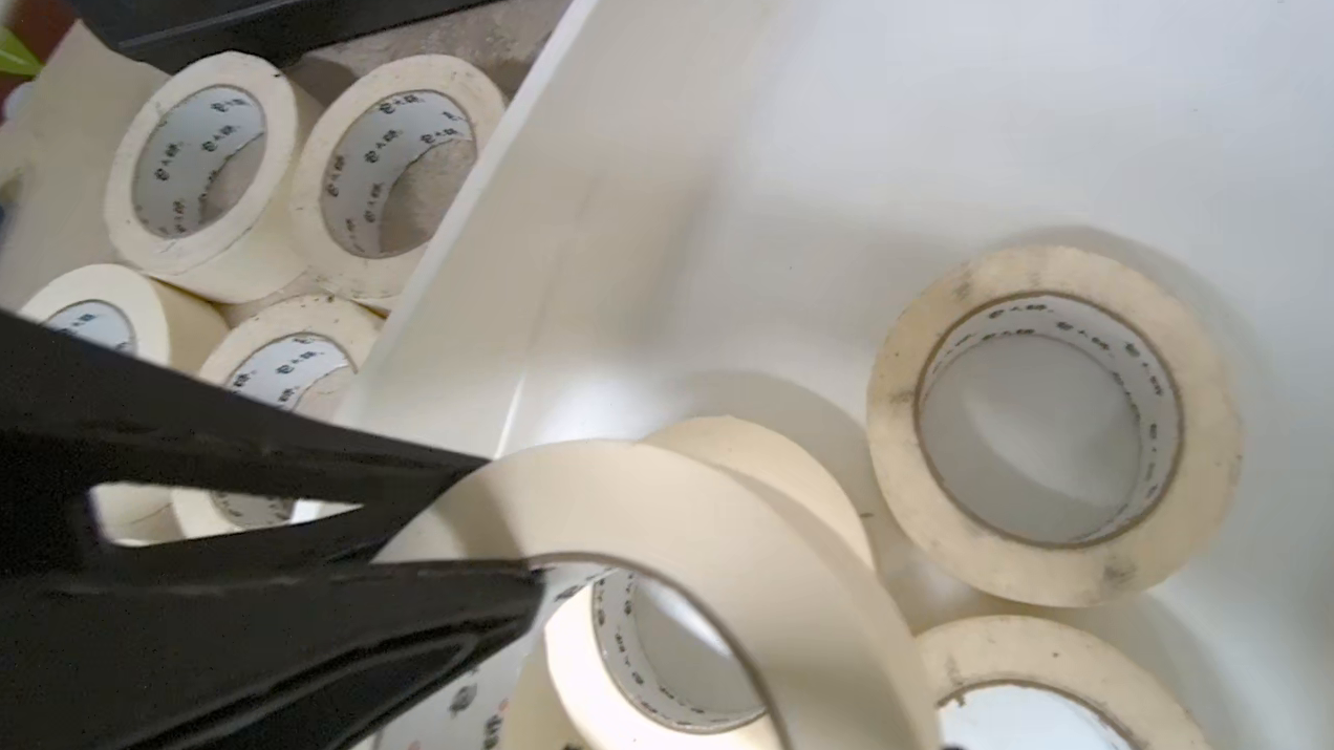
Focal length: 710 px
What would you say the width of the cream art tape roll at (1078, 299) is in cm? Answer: 11.2
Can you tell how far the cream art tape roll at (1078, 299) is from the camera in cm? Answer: 23.7
